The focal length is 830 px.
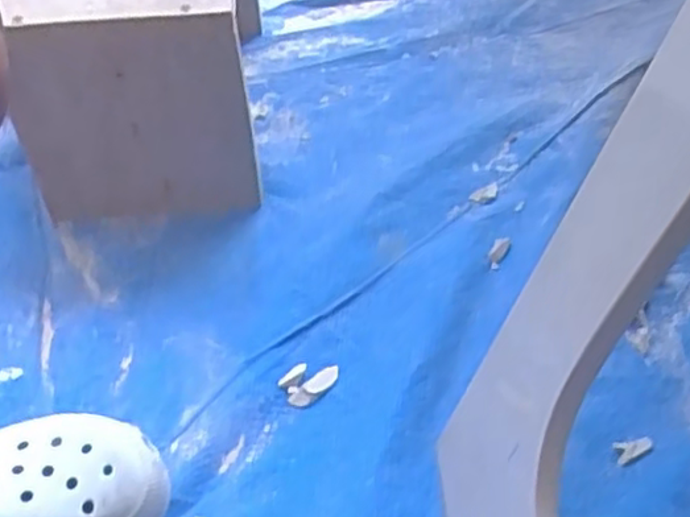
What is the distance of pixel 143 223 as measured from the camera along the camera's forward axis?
788mm

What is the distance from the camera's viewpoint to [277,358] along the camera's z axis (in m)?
0.67

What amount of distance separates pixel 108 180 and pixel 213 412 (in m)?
0.26

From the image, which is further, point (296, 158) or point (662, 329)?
point (296, 158)

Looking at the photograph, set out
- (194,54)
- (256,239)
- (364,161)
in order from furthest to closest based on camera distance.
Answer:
1. (364,161)
2. (256,239)
3. (194,54)

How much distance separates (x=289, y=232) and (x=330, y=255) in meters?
0.05

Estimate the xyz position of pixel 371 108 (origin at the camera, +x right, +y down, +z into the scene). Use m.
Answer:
(0.030, -0.168, 0.932)

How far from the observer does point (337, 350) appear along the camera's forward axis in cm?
68.3

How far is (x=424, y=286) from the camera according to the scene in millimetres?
715

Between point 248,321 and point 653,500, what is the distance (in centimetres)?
34.9

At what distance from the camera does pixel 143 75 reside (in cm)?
68.9

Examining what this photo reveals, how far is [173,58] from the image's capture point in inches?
26.68

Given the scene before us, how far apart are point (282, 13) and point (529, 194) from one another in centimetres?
44.4

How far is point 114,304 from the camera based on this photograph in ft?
2.38

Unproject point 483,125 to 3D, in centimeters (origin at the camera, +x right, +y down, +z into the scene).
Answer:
(15.1, -14.4, 89.8)

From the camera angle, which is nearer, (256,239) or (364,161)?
(256,239)

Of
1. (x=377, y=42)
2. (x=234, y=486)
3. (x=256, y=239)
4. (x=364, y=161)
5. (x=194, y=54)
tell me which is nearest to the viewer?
(x=234, y=486)

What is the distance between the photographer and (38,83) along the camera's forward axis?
2.311 feet

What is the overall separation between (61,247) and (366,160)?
1.012ft

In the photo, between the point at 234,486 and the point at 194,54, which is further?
the point at 194,54

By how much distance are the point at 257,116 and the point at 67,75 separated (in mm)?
250

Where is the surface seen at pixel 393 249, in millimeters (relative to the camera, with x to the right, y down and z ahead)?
(44, -8, 752)

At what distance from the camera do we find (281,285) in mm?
732
